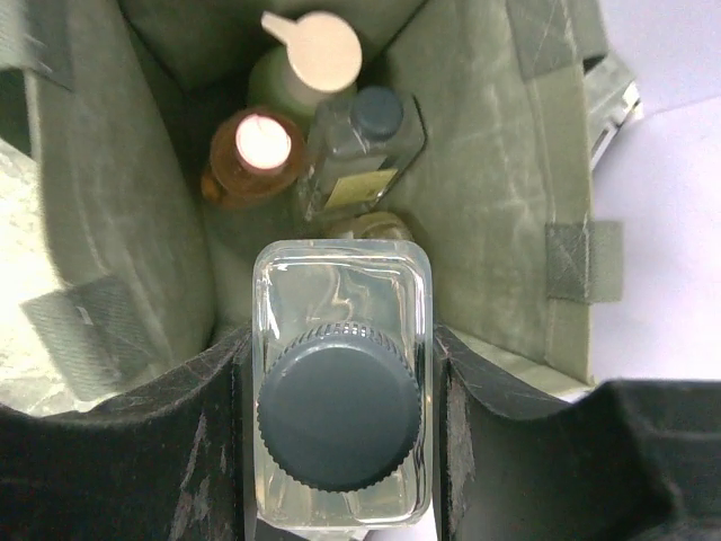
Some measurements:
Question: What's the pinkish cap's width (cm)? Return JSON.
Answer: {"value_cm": 3.3}

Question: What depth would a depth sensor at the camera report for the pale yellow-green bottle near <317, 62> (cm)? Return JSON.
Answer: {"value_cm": 27.8}

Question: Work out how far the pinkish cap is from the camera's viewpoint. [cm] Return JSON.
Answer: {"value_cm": 25.3}

